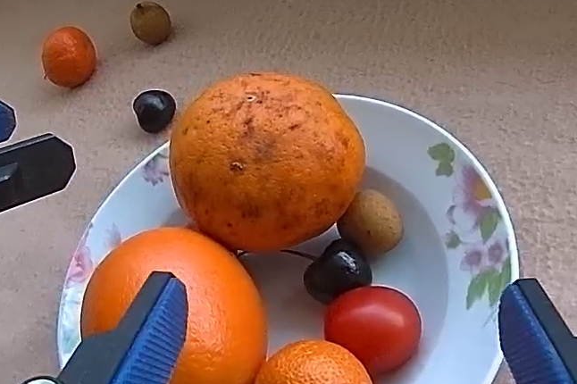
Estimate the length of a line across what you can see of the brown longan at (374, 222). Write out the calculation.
Real span: about 2.2 cm
Endpoints: (356, 247), (392, 200)
Span in pixels = sqrt((392 - 356)^2 + (247 - 200)^2) = 59 px
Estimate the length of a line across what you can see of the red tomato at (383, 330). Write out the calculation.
Real span: about 3.3 cm
Endpoints: (339, 295), (414, 356)
Span in pixels = sqrt((414 - 339)^2 + (356 - 295)^2) = 97 px
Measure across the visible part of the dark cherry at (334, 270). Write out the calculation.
Real span: about 2.5 cm
Endpoints: (304, 284), (365, 256)
Span in pixels = sqrt((365 - 304)^2 + (284 - 256)^2) = 67 px
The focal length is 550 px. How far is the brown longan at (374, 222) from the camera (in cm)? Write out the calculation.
Depth = focal length * real span / span in pixels = 550 * 2.2 / 59 = 20.5 cm
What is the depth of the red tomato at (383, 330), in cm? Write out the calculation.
Depth = focal length * real span / span in pixels = 550 * 3.3 / 97 = 18.7 cm
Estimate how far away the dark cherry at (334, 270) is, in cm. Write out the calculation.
Depth = focal length * real span / span in pixels = 550 * 2.5 / 67 = 20.5 cm
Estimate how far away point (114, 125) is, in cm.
31.2
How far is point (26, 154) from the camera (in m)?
0.152
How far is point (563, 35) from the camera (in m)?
0.276
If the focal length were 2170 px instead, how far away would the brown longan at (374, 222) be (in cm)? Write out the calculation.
Depth = focal length * real span / span in pixels = 2170 * 2.2 / 59 = 80.9 cm
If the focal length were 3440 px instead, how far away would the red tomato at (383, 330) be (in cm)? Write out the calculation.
Depth = focal length * real span / span in pixels = 3440 * 3.3 / 97 = 117.0 cm
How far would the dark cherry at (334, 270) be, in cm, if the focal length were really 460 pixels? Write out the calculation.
Depth = focal length * real span / span in pixels = 460 * 2.5 / 67 = 17.2 cm
